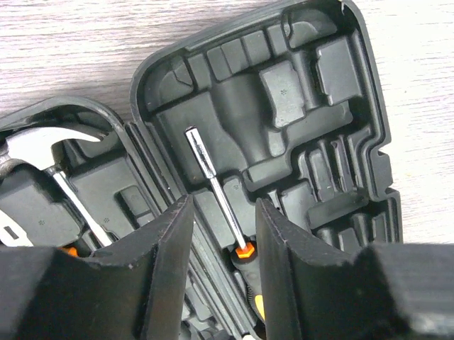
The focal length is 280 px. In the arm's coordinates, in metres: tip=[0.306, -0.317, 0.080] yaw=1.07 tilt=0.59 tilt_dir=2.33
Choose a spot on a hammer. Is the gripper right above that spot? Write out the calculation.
Hammer: pixel (30, 145)
Going straight down, the gripper lands at: (213, 181)
Offset right in the picture: about -0.106 m
Offset up in the picture: about 0.027 m
Picture right, in the arm's axes = (cos(yaw), sin(yaw)) = (cos(1.07), sin(1.07)) = (0.480, 0.877)
Picture up, in the arm's axes = (-sin(yaw), cos(yaw)) = (-0.877, 0.480)
Move = offset right * picture right + offset up * picture up = -0.106 * (0.480, 0.877) + 0.027 * (-0.877, 0.480) = (-0.075, -0.080) m
Target = tip + move = (0.306, -0.317) + (-0.075, -0.080) = (0.231, -0.397) m
Distance to move = sqrt((-0.075)^2 + (-0.080)^2) = 0.110 m
Lined up (within 0.02 m)? 0.110 >= 0.02, so no
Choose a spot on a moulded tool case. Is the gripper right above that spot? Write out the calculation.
Moulded tool case: pixel (277, 85)
Going straight down, the gripper lands at: (213, 181)
Offset right in the picture: about 0.039 m
Offset up in the picture: about 0.060 m
Picture right, in the arm's axes = (cos(yaw), sin(yaw)) = (cos(1.07), sin(1.07)) = (0.480, 0.877)
Picture up, in the arm's axes = (-sin(yaw), cos(yaw)) = (-0.877, 0.480)
Move = offset right * picture right + offset up * picture up = 0.039 * (0.480, 0.877) + 0.060 * (-0.877, 0.480) = (-0.034, 0.063) m
Target = tip + move = (0.306, -0.317) + (-0.034, 0.063) = (0.272, -0.254) m
Distance to move = sqrt((-0.034)^2 + 0.063^2) = 0.072 m
Lined up (within 0.02 m)? 0.072 >= 0.02, so no
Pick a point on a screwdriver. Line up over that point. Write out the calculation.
Screwdriver: pixel (245, 256)
Going straight down, the gripper lands at: (213, 181)
Offset right in the picture: about 0.024 m
Offset up in the picture: about -0.062 m
Picture right, in the arm's axes = (cos(yaw), sin(yaw)) = (cos(1.07), sin(1.07)) = (0.480, 0.877)
Picture up, in the arm's axes = (-sin(yaw), cos(yaw)) = (-0.877, 0.480)
Move = offset right * picture right + offset up * picture up = 0.024 * (0.480, 0.877) + (-0.062) * (-0.877, 0.480) = (0.066, -0.009) m
Target = tip + move = (0.306, -0.317) + (0.066, -0.009) = (0.372, -0.326) m
Distance to move = sqrt(0.066^2 + (-0.009)^2) = 0.067 m
Lined up already (within 0.02 m)? 0.067 >= 0.02, so no
